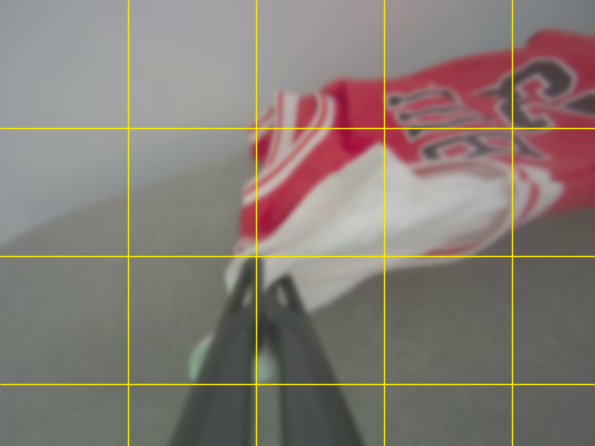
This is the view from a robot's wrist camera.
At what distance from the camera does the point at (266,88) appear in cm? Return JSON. {"result_cm": 34}
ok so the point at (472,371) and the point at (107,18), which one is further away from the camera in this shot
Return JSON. {"result": "point at (107,18)"}
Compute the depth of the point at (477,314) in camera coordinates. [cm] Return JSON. {"result_cm": 16}
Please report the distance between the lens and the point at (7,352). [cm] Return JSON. {"result_cm": 20}
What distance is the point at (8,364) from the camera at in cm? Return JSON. {"result_cm": 19}
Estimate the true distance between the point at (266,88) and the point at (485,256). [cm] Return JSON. {"result_cm": 28}
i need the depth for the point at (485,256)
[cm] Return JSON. {"result_cm": 18}
